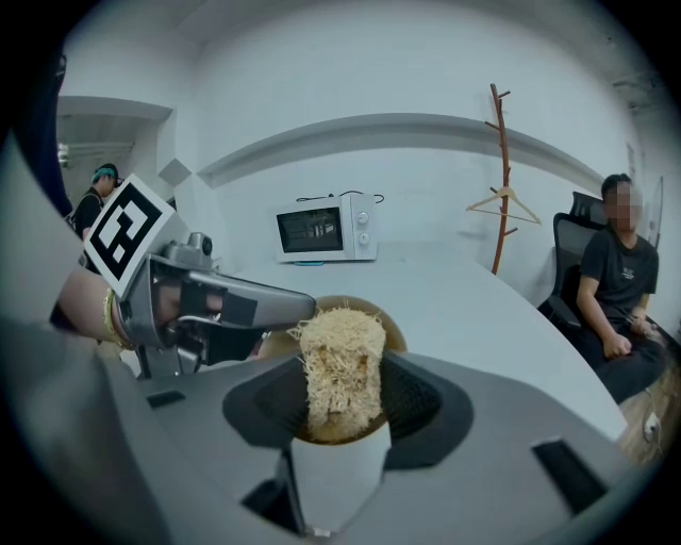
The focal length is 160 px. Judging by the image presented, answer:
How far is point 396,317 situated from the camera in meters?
0.314

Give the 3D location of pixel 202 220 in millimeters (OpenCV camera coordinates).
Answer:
(-1218, -421, 1078)

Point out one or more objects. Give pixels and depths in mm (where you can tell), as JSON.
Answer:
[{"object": "loofah scrubber", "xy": [341, 363], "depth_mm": 86}, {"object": "bowl", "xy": [391, 325]}]

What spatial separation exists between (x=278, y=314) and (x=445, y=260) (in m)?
0.643

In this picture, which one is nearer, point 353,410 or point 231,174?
point 353,410

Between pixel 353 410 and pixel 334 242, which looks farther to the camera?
pixel 334 242

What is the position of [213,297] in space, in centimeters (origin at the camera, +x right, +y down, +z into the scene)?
(-9.8, 2.0, 9.9)

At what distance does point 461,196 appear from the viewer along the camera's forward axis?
2.814ft

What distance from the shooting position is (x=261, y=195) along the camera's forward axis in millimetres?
1060

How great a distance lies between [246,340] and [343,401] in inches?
4.19

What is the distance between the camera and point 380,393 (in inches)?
3.36

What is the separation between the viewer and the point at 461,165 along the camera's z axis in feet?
2.571

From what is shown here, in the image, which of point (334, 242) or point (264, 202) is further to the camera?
point (264, 202)

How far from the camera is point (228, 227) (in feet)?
3.949

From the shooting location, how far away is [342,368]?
8.5cm

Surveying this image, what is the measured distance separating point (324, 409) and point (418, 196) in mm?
1109

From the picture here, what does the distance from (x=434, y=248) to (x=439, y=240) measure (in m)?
0.344

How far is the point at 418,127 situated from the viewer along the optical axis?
745mm
